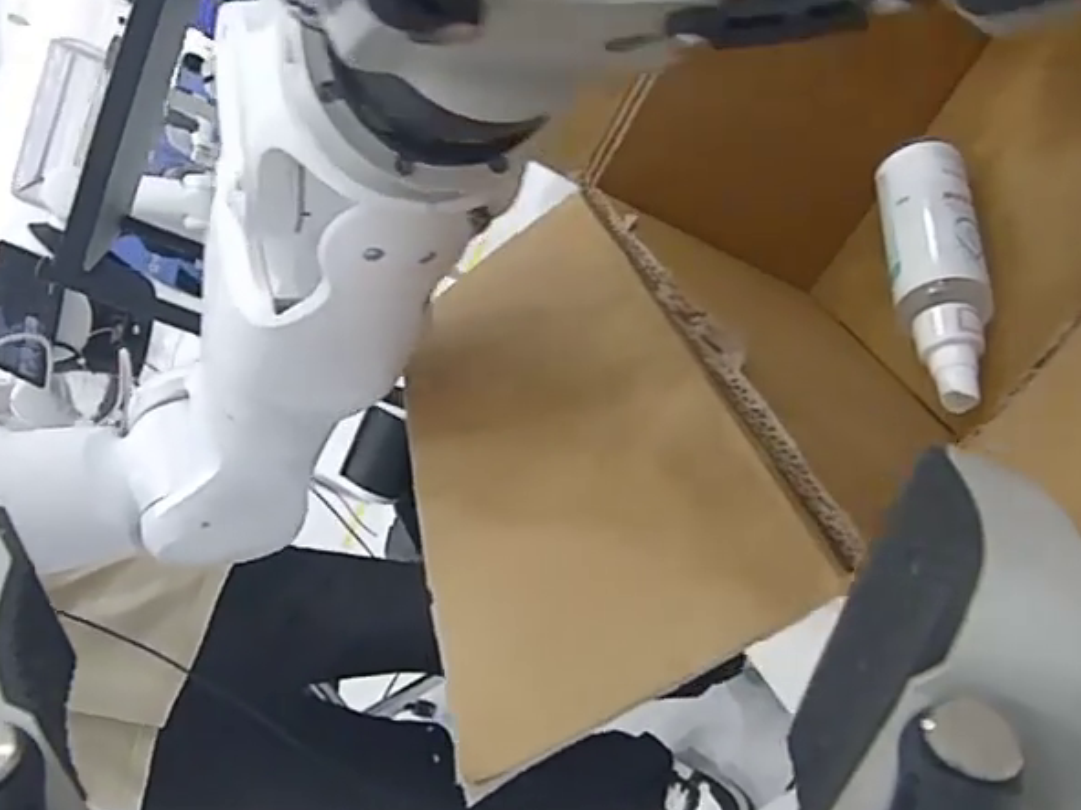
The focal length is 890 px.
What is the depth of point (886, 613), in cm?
9.0
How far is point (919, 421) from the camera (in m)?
0.38
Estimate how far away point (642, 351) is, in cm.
33.1
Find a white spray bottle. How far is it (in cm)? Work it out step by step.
Pixel: (933, 258)
Opposite edges: (891, 289), (988, 268)
Size in pixels = sqrt((988 - 891)**2 + (289 - 268)**2) = 99 px
Real size ~ 4.2 cm
Distance = focal length * real size / size in pixels = 890 * 4.2 / 99 = 37.8 cm
